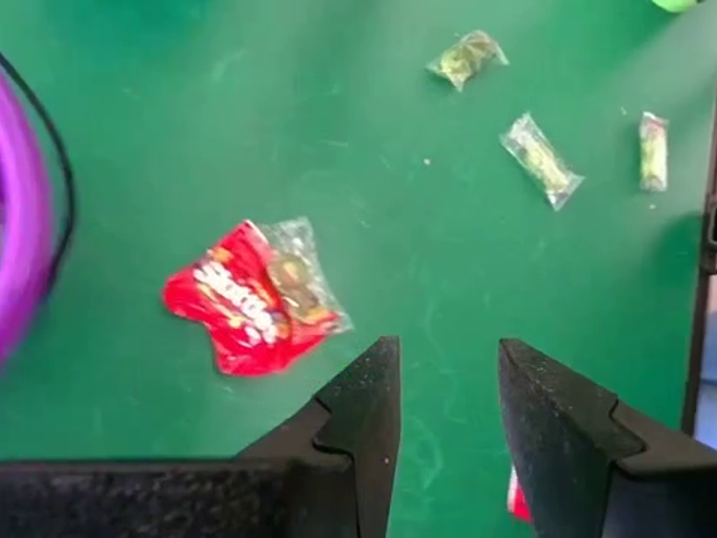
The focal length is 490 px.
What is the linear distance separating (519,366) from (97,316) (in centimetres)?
24.6

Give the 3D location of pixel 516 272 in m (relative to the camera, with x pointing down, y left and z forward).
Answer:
(0.003, -0.121, 0.360)

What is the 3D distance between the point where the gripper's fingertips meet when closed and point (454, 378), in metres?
0.234

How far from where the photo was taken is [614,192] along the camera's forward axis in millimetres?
407

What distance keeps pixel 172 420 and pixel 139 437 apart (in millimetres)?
17

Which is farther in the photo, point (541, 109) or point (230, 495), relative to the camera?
point (541, 109)

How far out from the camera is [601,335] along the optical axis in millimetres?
379

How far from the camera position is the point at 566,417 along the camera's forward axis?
67 mm

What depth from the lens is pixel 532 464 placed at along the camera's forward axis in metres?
0.081

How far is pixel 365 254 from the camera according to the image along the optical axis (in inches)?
12.66

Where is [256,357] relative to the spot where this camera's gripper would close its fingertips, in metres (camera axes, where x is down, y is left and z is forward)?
(0.030, 0.078, 0.169)

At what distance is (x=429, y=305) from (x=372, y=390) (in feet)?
0.850

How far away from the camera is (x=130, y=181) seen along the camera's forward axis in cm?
28.3

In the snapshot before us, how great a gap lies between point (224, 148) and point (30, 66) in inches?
4.08

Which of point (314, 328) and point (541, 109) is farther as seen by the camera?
point (541, 109)

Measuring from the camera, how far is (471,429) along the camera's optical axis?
1.078ft

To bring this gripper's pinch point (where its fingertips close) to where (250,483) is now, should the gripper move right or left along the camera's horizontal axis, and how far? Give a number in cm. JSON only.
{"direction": "left", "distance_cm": 2.9}

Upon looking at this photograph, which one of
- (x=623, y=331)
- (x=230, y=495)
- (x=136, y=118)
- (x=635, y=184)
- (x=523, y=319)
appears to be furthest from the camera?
(x=635, y=184)

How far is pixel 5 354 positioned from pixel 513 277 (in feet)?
1.000

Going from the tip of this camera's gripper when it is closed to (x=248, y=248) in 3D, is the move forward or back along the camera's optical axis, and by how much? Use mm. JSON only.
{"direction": "forward", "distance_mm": 184}

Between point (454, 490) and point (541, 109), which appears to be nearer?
point (454, 490)

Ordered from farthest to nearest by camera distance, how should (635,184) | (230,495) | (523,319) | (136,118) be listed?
(635,184) → (523,319) → (136,118) → (230,495)

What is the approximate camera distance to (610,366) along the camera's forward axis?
37.9cm

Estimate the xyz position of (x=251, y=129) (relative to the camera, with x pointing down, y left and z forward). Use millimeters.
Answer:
(-87, 65, 309)

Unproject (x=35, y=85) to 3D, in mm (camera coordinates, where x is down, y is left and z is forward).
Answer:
(-97, 171, 275)

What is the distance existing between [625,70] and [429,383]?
1.157ft

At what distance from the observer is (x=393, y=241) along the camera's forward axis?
33.0cm
